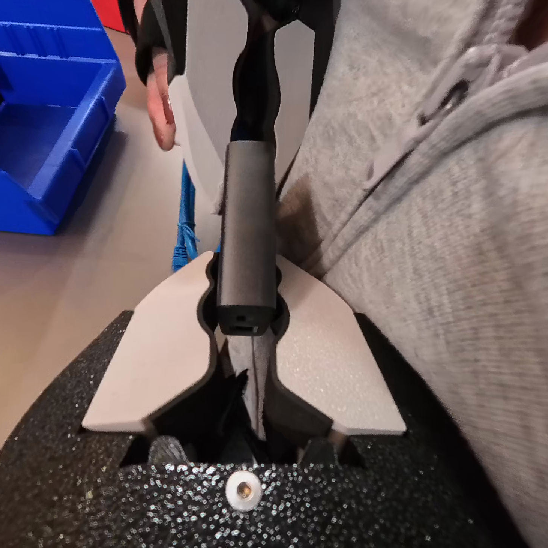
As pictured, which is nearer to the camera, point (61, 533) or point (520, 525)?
point (61, 533)

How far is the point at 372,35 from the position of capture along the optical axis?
0.391 feet

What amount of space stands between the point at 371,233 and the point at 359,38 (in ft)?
0.291

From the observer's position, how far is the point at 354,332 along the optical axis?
3.54 inches

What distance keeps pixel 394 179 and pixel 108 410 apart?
91 mm

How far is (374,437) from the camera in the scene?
0.064m

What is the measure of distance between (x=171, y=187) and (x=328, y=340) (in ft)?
0.842

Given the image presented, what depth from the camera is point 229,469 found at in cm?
5.1

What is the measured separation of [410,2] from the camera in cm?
9.8

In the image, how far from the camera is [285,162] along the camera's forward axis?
0.148 meters

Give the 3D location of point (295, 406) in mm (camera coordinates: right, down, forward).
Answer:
(4, 30, 68)

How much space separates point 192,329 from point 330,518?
5.4 centimetres

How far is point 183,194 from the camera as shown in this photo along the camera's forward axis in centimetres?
19.6

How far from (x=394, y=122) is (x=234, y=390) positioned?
172 mm

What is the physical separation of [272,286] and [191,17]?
0.350 feet

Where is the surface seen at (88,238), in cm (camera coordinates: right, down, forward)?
(-16.4, -3.1, 24.8)

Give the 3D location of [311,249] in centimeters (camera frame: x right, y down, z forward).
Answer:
(1.4, -1.0, 12.4)

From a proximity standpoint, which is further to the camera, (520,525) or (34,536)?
(520,525)

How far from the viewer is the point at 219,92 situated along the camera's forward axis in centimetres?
12.3

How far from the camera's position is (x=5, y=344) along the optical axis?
0.193 metres
